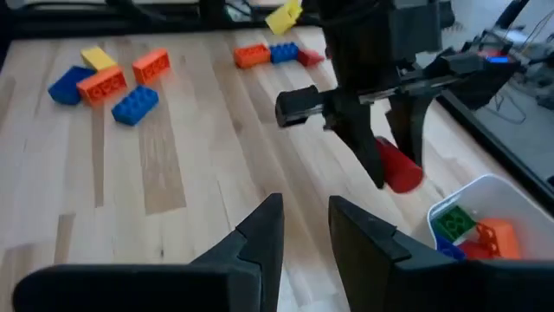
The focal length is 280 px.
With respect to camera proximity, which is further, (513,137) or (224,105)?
(513,137)

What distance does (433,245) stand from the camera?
276 millimetres

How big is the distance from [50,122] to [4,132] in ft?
0.164

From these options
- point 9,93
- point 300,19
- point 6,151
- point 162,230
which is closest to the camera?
point 162,230

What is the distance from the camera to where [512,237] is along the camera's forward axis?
1.052ft

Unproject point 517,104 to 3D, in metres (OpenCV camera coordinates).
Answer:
(1.806, -0.409, 2.135)

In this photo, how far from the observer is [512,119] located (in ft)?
6.594

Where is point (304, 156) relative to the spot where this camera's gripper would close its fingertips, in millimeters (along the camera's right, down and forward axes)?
(23, -21, 305)

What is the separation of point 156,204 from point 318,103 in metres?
0.230

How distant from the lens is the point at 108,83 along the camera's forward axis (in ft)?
1.385

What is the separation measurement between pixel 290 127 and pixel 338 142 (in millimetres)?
80

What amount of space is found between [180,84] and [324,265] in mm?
367

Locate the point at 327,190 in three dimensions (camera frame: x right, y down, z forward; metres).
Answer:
(0.063, 0.044, 0.382)

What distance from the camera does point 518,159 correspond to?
0.452 m

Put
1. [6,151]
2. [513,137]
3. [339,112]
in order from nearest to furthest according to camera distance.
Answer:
[339,112] → [6,151] → [513,137]

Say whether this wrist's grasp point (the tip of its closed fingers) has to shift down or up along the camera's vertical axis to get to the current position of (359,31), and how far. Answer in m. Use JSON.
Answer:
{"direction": "up", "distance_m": 0.124}

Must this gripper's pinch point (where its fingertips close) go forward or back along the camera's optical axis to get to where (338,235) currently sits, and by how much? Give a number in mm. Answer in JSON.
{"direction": "back", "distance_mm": 18}

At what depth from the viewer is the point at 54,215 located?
1.017ft

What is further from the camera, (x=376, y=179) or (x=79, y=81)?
(x=79, y=81)

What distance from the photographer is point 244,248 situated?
0.212 feet

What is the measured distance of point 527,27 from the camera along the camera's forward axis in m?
2.721

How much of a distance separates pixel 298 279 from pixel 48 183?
1.030 ft

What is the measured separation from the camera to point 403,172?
24.3cm

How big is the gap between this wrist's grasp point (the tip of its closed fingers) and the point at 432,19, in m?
0.168

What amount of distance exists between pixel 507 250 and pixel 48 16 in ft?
2.673

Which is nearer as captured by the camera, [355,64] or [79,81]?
[355,64]

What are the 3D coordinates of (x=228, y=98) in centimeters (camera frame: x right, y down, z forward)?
(-8.8, -10.0, 47.2)
